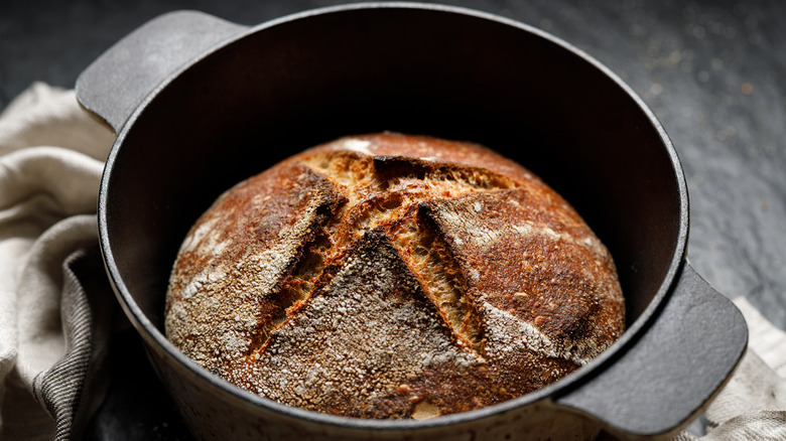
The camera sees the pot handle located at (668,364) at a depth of 43.7 cm.
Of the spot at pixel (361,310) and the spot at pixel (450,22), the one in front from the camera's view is the spot at pixel (361,310).
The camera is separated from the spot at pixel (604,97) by 55.4 cm.
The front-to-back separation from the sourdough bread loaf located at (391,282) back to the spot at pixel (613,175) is 8.2 cm.
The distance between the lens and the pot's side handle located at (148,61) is 55.4 cm.
